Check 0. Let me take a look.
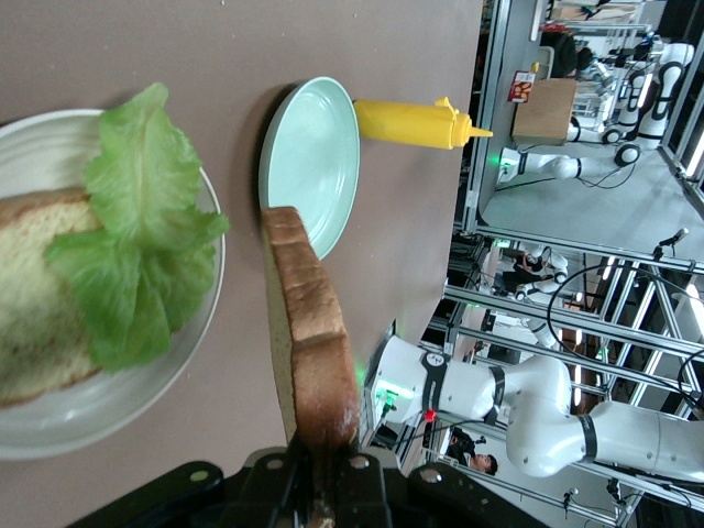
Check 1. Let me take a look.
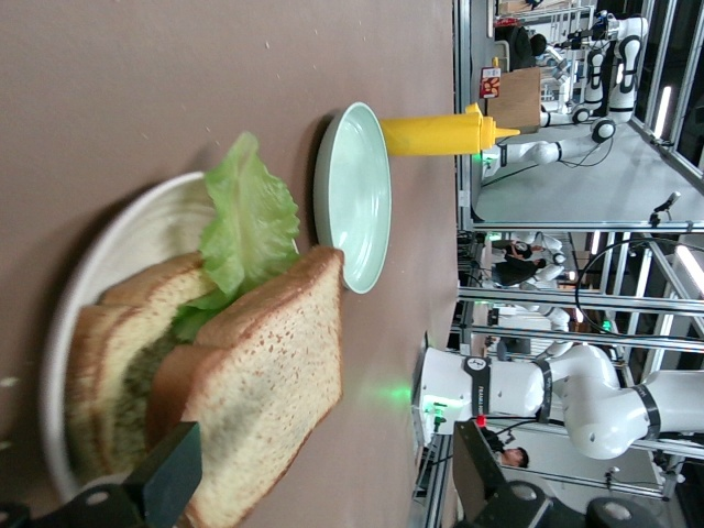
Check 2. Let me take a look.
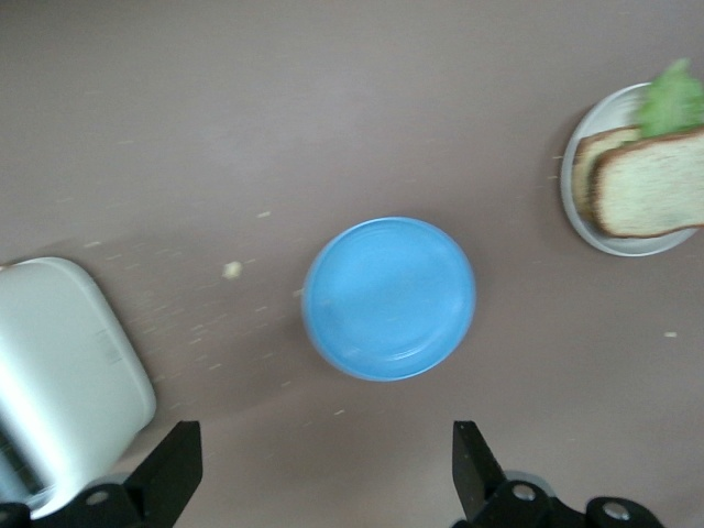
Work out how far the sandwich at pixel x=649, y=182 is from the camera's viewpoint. The depth is 47.4cm.
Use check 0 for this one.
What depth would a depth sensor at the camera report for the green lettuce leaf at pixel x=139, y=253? 26.4cm.
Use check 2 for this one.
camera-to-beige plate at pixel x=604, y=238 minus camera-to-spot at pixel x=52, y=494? By about 14.6cm.
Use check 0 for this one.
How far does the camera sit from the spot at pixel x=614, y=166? It's about 249.7cm away.
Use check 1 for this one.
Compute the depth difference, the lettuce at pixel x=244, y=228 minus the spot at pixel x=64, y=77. The lettuce at pixel x=244, y=228 is farther by 5.9cm.
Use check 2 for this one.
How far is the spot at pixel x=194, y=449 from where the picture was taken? Roughly 14.4cm.
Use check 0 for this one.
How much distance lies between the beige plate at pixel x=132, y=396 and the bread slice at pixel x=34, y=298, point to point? 11.3cm
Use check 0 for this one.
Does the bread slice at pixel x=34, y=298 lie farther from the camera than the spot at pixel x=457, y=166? no
